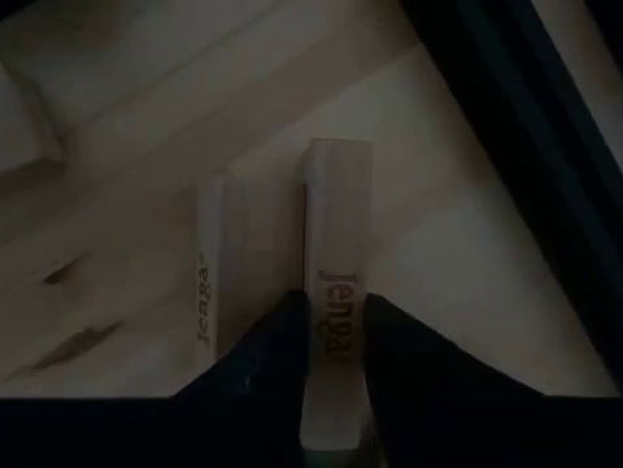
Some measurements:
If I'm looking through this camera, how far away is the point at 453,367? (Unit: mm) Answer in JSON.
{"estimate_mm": 68}
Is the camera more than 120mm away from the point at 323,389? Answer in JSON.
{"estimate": false}
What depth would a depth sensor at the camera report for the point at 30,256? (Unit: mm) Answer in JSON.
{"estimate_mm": 102}
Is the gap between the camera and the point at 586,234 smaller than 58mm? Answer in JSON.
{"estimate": false}
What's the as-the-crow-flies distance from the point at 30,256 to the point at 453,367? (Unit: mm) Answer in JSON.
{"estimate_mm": 100}
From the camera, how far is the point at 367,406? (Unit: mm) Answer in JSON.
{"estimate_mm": 114}
